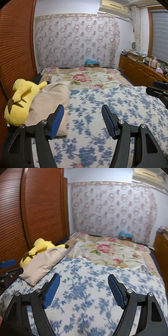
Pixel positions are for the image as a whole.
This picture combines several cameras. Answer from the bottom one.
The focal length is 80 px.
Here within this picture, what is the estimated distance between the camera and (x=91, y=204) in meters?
1.785

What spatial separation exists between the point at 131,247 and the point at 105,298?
45.41 inches

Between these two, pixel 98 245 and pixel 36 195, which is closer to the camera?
pixel 36 195

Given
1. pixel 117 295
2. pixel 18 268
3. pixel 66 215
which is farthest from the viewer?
pixel 66 215

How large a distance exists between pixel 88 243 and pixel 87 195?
1.425 metres

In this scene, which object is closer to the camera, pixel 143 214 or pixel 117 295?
pixel 117 295

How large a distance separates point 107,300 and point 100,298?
2.6 centimetres

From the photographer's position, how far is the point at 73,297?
0.773 ft

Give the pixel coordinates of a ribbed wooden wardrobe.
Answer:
(8, 213)

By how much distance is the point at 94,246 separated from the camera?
3.744ft

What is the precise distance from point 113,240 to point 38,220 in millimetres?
1184

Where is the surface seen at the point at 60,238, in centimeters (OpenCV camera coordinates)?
(-39.0, -23.2, 129.9)

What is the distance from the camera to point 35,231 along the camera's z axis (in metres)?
0.807

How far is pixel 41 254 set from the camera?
41.8 centimetres

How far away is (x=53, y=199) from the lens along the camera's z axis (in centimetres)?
91.9

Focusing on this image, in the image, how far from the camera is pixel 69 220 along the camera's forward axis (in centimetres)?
223.1

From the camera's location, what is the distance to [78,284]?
28.5 cm

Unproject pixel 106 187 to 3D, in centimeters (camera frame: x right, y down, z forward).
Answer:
(54.8, -158.0, 140.8)
